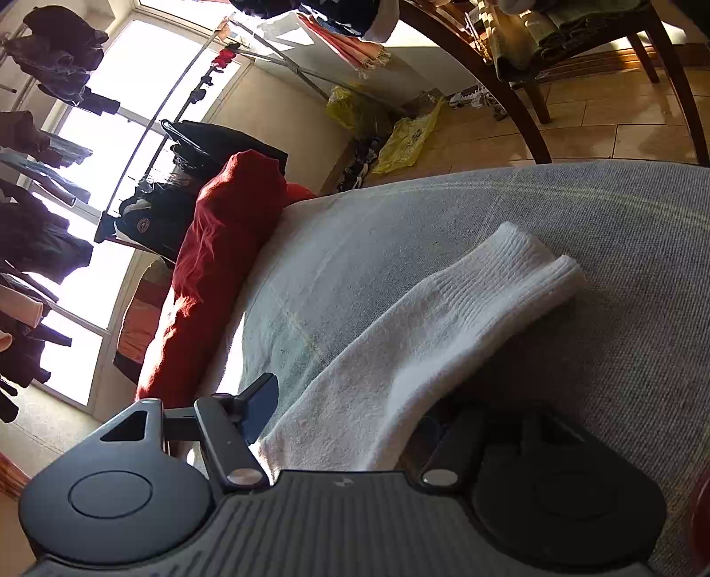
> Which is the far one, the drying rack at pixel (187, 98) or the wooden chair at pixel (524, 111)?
drying rack
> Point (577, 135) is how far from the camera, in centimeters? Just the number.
65.9
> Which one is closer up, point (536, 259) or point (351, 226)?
point (536, 259)
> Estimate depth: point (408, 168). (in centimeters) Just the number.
145.2
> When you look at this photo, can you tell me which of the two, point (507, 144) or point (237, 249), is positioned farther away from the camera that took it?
point (507, 144)
